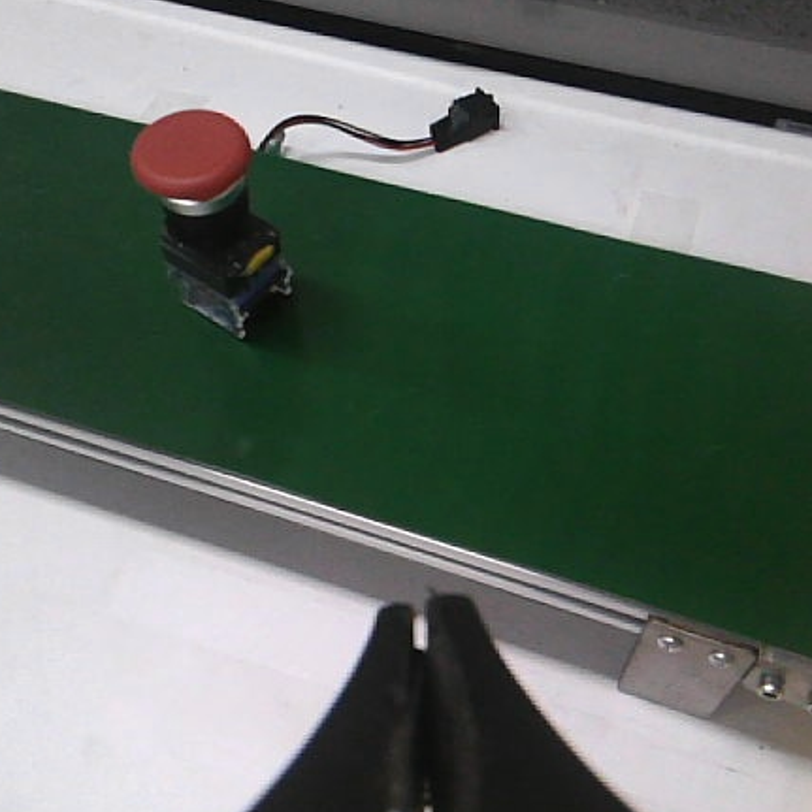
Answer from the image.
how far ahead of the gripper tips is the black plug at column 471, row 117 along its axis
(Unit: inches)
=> I'd say 16.6 inches.
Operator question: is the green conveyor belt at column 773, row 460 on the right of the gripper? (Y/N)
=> Y
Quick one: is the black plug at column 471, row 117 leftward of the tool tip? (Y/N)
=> N
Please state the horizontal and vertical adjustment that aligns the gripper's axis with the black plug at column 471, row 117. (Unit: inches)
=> It's 0.9 inches to the right and 1.9 inches up.
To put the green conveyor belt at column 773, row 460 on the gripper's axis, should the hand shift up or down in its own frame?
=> Shift down.
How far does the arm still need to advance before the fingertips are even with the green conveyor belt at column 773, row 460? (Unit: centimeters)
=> The green conveyor belt at column 773, row 460: 19.2 centimeters.
